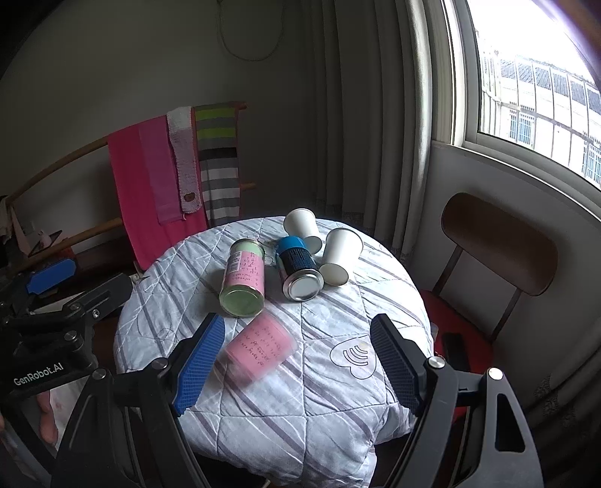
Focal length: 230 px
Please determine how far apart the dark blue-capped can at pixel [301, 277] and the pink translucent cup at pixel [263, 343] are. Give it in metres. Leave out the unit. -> 0.130
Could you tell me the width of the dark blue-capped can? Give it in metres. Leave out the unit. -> 0.059
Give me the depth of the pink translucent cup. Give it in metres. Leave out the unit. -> 0.248
